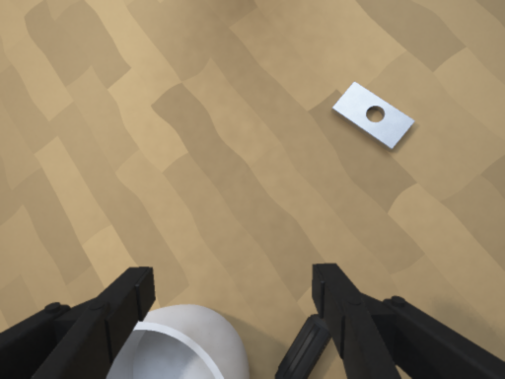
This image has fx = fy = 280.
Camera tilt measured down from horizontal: 77 deg
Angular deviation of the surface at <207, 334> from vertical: 2 deg
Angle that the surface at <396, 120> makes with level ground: 0 deg
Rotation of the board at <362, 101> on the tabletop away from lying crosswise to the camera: 41 deg
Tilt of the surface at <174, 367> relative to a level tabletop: 0 deg
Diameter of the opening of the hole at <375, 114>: 1.6cm
